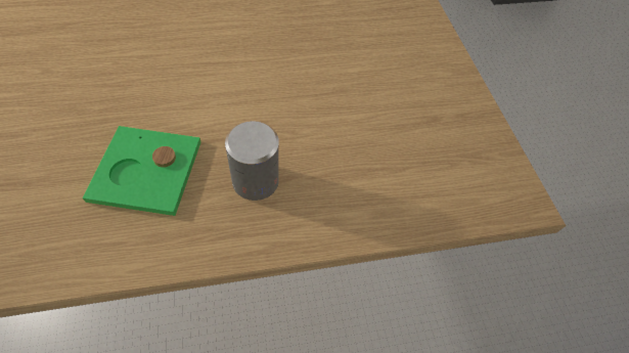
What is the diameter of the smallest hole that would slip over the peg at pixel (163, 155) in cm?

3.5

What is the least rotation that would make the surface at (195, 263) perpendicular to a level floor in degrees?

90

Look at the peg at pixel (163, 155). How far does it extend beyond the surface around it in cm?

0.9

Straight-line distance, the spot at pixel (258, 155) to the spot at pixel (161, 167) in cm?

19.0

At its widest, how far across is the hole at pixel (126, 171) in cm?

5.0

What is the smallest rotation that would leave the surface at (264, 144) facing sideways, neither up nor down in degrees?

90

